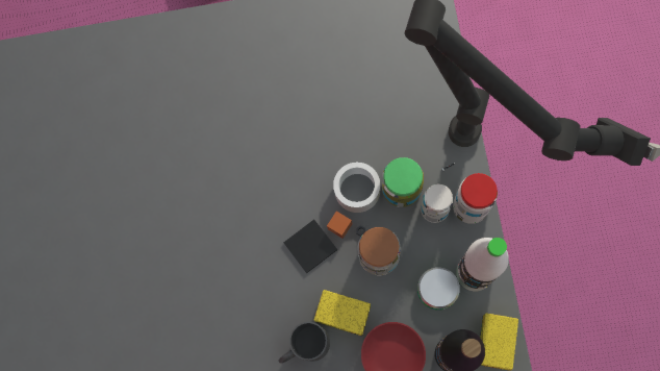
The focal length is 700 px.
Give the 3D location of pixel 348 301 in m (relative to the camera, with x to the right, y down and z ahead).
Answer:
(0.038, 0.239, 1.433)

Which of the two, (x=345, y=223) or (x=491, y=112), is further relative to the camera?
(x=491, y=112)

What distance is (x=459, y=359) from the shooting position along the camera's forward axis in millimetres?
1193

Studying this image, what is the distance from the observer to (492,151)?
2353 millimetres

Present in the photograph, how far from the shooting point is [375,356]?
1.42 metres

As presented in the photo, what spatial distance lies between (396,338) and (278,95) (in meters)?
0.60

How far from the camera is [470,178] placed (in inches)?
54.03

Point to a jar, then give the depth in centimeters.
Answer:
(379,250), 137.4 centimeters

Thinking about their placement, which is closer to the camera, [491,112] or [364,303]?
[364,303]

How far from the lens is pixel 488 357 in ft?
4.51

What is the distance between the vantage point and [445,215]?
56.58 inches

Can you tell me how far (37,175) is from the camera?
5.208ft

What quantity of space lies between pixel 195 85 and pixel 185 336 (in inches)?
22.40

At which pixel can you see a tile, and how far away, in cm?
(310, 246), 148.9 cm

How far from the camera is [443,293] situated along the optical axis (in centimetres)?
141.6

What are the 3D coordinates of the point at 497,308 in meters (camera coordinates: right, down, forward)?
(0.345, 0.254, 1.434)

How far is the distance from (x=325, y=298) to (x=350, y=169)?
0.28 meters

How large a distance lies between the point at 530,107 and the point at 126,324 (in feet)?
3.06
